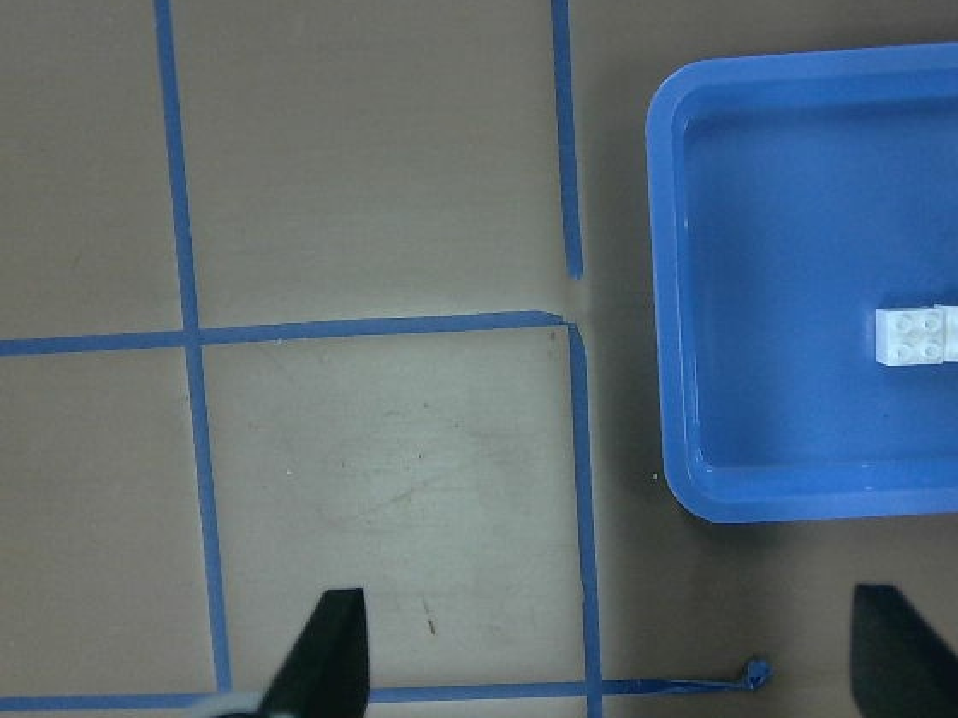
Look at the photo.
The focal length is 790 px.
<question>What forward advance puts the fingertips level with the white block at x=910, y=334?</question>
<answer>30.8cm</answer>
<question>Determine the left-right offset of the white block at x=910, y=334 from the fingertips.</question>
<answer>right 19.5cm</answer>
